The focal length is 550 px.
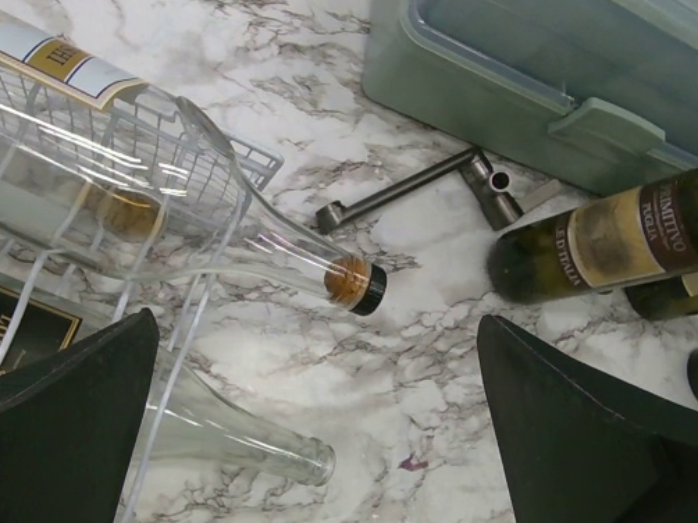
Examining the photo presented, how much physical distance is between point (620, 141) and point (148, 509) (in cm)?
47.9

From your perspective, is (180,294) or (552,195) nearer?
(180,294)

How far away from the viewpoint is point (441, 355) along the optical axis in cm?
48.3

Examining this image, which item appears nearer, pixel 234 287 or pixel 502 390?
pixel 502 390

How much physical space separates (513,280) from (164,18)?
1.244ft

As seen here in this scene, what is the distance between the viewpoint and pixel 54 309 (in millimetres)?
292

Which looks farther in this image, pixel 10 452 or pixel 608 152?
pixel 608 152

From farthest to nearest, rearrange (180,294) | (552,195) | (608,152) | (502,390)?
(552,195)
(608,152)
(180,294)
(502,390)

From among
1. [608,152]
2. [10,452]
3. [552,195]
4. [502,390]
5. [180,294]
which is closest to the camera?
[10,452]

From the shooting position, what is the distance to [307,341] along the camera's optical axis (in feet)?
1.424

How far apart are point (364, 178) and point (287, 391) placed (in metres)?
0.203

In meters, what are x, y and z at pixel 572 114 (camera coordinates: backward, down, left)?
(-0.465, -0.125, -0.191)

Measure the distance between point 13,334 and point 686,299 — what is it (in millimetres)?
582

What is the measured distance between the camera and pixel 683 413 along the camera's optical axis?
0.083 m

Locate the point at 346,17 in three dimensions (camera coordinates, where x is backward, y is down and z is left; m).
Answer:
(-0.540, -0.243, 0.002)

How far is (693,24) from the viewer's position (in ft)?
1.319

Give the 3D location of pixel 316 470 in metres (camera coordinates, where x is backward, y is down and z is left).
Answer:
(-0.374, 0.144, 0.023)

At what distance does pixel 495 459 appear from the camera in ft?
1.568

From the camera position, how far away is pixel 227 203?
0.255m

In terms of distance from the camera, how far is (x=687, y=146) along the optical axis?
20.16 inches

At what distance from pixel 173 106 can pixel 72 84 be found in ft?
0.132

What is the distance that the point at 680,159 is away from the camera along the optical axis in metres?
0.519

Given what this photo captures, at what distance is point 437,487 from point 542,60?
35.7 centimetres
